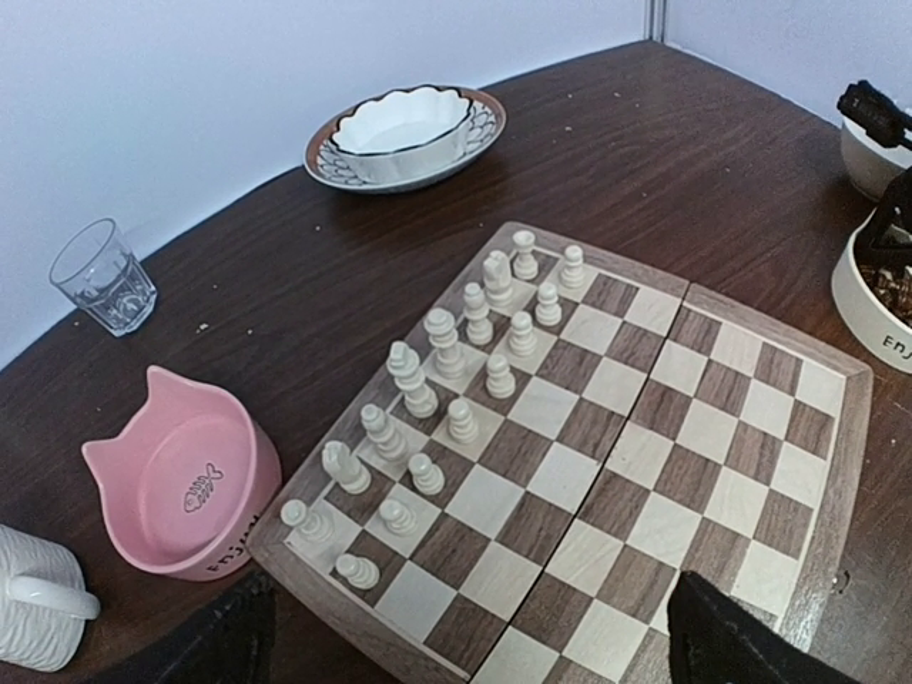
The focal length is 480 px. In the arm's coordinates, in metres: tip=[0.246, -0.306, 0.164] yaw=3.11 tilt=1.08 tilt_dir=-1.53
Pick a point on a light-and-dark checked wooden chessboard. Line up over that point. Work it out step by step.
Light-and-dark checked wooden chessboard: pixel (679, 431)
Spot straight below the gripper: (505, 638)
Offset right in the image ≈ 0.096 m
Offset up in the image ≈ 0.099 m
Image right, in the arm's axes = (cos(yaw), sin(yaw)) = (cos(3.11), sin(3.11)) = (-1.000, 0.032)
Image up, in the arm's axes = (-sin(yaw), cos(yaw)) = (-0.032, -1.000)
Move = offset right * image right + offset up * image up = 0.096 * (-1.000, 0.032) + 0.099 * (-0.032, -1.000) = (-0.099, -0.096) m
Target = tip + move = (0.246, -0.306) + (-0.099, -0.096) = (0.147, -0.402) m
Length of the move = sqrt((-0.099)^2 + (-0.096)^2) = 0.138 m
Lined up already (within 0.02 m)? 0.138 >= 0.02, so no
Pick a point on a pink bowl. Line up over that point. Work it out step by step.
Pink bowl: pixel (188, 476)
Spot straight below the gripper: (505, 638)
Offset right in the image ≈ -0.210 m
Offset up in the image ≈ 0.087 m
Image right, in the arm's axes = (cos(yaw), sin(yaw)) = (cos(3.11), sin(3.11)) = (-1.000, 0.032)
Image up, in the arm's axes = (-sin(yaw), cos(yaw)) = (-0.032, -1.000)
Move = offset right * image right + offset up * image up = -0.210 * (-1.000, 0.032) + 0.087 * (-0.032, -1.000) = (0.207, -0.094) m
Target = tip + move = (0.246, -0.306) + (0.207, -0.094) = (0.453, -0.400) m
Length of the move = sqrt(0.207^2 + (-0.094)^2) = 0.227 m
Lined up already (within 0.02 m)? 0.227 >= 0.02, so no
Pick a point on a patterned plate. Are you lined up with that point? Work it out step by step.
Patterned plate: pixel (324, 164)
Spot straight below the gripper: (505, 638)
Offset right in the image ≈ -0.161 m
Offset up in the image ≈ 0.393 m
Image right, in the arm's axes = (cos(yaw), sin(yaw)) = (cos(3.11), sin(3.11)) = (-1.000, 0.032)
Image up, in the arm's axes = (-sin(yaw), cos(yaw)) = (-0.032, -1.000)
Move = offset right * image right + offset up * image up = -0.161 * (-1.000, 0.032) + 0.393 * (-0.032, -1.000) = (0.148, -0.398) m
Target = tip + move = (0.246, -0.306) + (0.148, -0.398) = (0.394, -0.704) m
Length of the move = sqrt(0.148^2 + (-0.398)^2) = 0.425 m
Lined up (within 0.02 m)? 0.425 >= 0.02, so no
